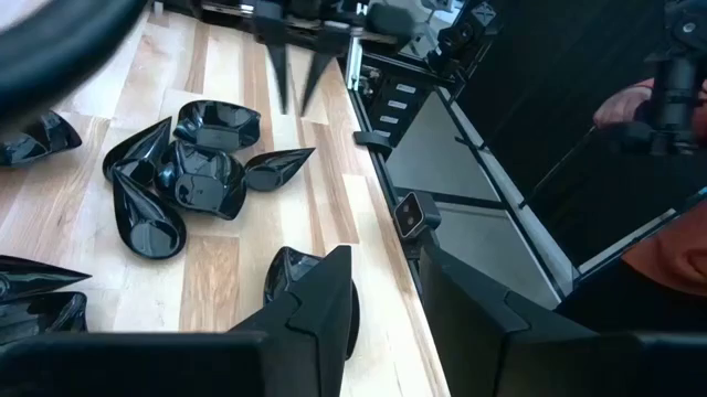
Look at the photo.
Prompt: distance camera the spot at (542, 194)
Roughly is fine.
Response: The range from the camera to the spot at (542, 194) is 2.1 metres.

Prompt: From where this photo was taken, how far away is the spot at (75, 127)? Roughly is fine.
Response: The photo places the spot at (75, 127) at a depth of 0.4 metres.

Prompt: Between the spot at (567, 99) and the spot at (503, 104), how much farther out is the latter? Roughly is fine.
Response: The range offset of the spot at (503, 104) beyond the spot at (567, 99) is 0.4 metres.

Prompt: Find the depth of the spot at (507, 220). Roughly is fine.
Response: In this image, the depth of the spot at (507, 220) is roughly 2.1 metres.

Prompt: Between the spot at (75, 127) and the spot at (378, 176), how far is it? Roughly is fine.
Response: A straight line from the spot at (378, 176) to the spot at (75, 127) would be 0.3 metres long.

